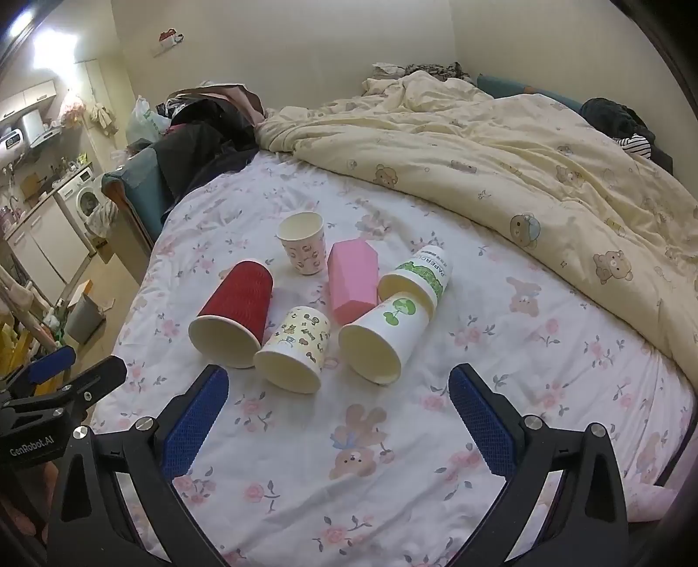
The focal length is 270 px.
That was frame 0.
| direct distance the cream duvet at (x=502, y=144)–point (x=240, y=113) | 108.3 centimetres |
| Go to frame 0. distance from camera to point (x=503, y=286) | 30.0 centimetres |
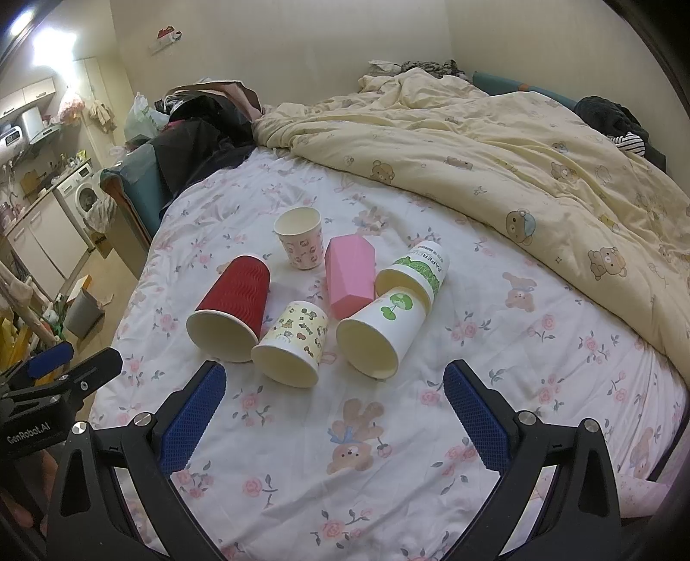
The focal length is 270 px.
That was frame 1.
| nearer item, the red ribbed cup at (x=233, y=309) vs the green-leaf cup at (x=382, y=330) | the green-leaf cup |
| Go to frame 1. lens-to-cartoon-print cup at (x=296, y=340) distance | 23.7 centimetres |
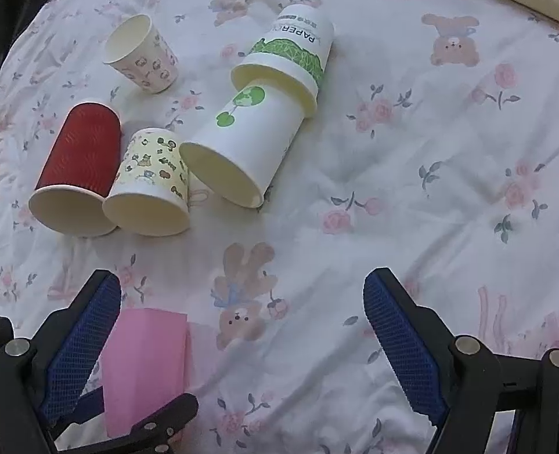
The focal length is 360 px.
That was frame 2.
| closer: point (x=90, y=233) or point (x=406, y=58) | point (x=406, y=58) |
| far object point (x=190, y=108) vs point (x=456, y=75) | point (x=190, y=108) |
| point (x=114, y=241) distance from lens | 31.4 centimetres |
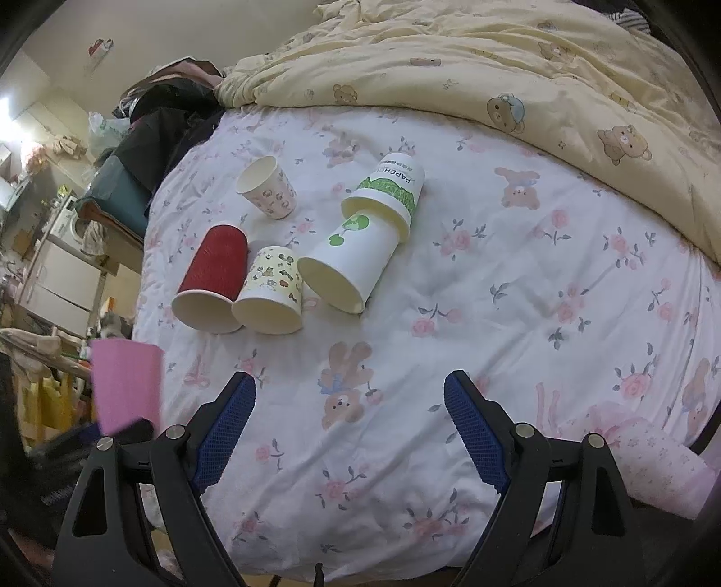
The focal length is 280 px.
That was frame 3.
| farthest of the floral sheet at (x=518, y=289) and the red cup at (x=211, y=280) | the red cup |
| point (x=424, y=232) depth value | 26.6 centimetres |
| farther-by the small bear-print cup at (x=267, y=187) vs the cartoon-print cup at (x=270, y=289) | 7.4 centimetres |
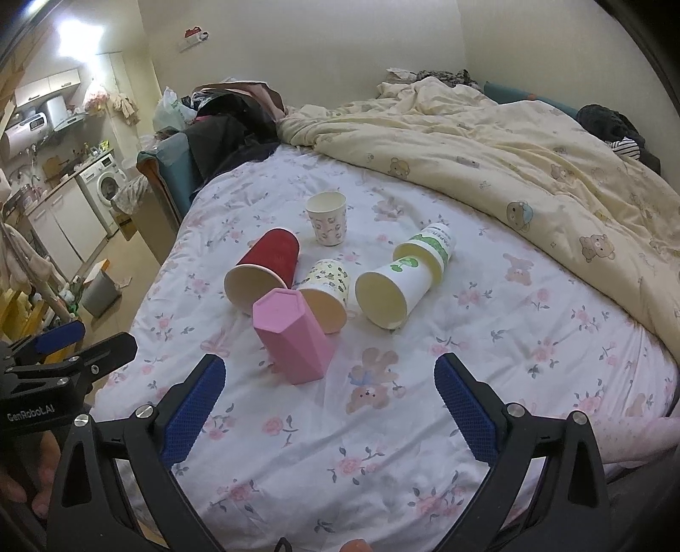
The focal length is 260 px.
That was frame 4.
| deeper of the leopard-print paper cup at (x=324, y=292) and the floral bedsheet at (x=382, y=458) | the leopard-print paper cup |
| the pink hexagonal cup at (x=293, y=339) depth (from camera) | 22.2 centimetres |
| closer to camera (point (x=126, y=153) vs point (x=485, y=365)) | point (x=485, y=365) |
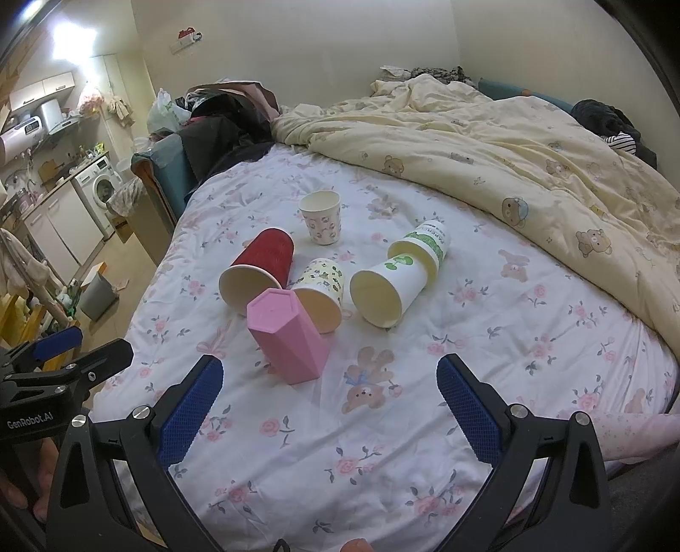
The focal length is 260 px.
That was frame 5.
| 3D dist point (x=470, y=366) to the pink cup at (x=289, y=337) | 18.8 centimetres |
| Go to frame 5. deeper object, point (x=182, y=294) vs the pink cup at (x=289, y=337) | point (x=182, y=294) |
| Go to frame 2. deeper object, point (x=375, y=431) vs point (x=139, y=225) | point (x=139, y=225) |
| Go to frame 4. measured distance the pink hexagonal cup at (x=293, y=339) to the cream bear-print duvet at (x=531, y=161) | 65.2 centimetres |
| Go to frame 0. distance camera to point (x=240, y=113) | 98.3 centimetres |
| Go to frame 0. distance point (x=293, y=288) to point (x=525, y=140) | 63.1 centimetres |
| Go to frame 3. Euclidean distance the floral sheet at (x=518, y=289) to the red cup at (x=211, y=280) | 29.3 centimetres |
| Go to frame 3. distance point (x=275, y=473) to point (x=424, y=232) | 27.5 centimetres |
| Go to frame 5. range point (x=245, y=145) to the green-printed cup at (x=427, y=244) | 101.8 centimetres |
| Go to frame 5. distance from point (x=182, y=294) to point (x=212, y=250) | 11.2 centimetres |
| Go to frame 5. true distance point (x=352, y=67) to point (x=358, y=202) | 134.9 centimetres |
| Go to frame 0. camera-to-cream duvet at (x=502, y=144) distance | 49.3 centimetres |
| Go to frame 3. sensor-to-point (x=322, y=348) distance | 25.9 centimetres |
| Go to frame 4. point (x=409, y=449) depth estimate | 18.8 centimetres |
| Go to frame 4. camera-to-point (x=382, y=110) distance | 103.0 centimetres |
